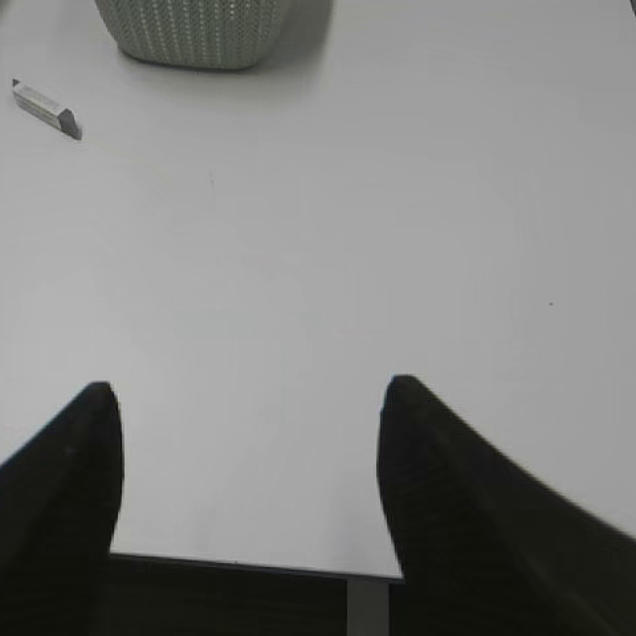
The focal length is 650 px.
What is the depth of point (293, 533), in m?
0.313
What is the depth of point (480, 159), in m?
0.439
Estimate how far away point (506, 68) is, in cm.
48.6
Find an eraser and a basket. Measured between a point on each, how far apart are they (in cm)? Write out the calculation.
Eraser: pixel (45, 109), depth: about 43.9 cm
Basket: pixel (196, 29), depth: about 44.2 cm
Offset in the image plane: about 11.5 cm
Depth offset = 44.2 - 43.9 = 0.3 cm
Distance = sqrt(offset in the image plane^2 + depth offset^2) = sqrt(11.5^2 + 0.3^2) = 11.5 cm
